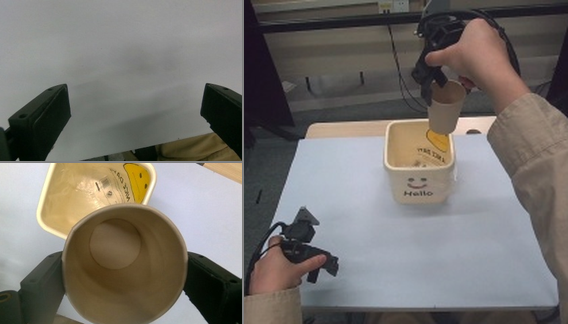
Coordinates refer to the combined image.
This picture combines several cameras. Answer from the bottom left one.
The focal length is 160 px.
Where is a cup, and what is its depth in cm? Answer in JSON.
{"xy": [124, 265], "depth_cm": 17.6}
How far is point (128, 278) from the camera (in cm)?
16.1
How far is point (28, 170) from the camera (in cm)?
37.1
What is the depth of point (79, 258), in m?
0.127
